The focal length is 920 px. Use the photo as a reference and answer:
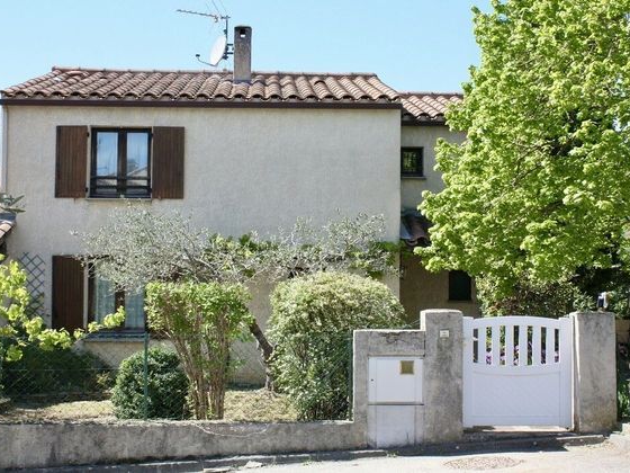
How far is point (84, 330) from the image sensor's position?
1679 centimetres

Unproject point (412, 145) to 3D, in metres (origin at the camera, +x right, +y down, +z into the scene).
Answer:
(2.00, -1.86, 18.78)

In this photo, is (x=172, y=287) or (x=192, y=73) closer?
(x=172, y=287)

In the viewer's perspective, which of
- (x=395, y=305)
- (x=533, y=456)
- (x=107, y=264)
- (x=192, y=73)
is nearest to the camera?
(x=533, y=456)

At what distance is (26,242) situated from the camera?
17.1 meters

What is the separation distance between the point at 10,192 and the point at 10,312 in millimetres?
7022

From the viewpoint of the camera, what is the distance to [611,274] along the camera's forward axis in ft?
59.8

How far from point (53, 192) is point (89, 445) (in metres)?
7.45

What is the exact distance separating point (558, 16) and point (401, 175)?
6.48m

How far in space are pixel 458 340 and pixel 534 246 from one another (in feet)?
6.75

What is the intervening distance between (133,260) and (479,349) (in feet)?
20.1

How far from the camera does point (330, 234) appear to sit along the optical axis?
15.7m

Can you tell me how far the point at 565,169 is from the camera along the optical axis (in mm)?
12466

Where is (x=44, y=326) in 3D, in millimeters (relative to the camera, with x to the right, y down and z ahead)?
(-4837, 1600, 16528)

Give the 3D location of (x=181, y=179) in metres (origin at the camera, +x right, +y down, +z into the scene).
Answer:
(-2.48, -1.06, 17.15)

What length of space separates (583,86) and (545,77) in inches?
42.7

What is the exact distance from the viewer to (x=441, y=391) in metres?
11.3

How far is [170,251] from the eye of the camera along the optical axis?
15.0m

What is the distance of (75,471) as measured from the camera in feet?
34.8

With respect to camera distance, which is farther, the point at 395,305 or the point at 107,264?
the point at 107,264

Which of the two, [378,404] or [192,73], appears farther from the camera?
[192,73]

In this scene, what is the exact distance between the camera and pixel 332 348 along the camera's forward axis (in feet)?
37.8

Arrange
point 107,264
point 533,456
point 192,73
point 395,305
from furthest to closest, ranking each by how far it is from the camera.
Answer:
point 192,73 → point 107,264 → point 395,305 → point 533,456
